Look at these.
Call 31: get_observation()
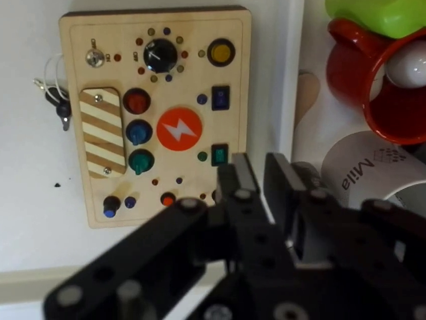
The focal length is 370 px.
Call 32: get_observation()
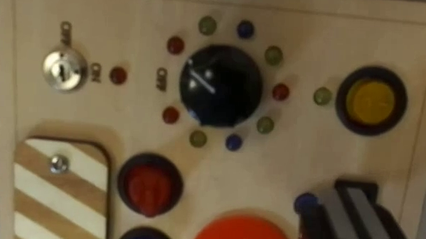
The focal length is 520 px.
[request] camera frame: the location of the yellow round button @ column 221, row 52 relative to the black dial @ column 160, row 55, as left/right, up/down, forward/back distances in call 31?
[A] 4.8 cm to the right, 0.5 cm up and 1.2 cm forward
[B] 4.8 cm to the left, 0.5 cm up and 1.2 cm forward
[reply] A
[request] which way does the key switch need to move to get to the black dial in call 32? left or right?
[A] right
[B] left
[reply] A
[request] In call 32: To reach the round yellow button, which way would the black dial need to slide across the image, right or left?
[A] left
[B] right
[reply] B
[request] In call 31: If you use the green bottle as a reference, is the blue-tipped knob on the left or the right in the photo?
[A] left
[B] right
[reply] A
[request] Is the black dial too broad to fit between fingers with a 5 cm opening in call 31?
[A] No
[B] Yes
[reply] A
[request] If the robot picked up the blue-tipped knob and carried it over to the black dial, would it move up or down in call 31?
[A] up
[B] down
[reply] A
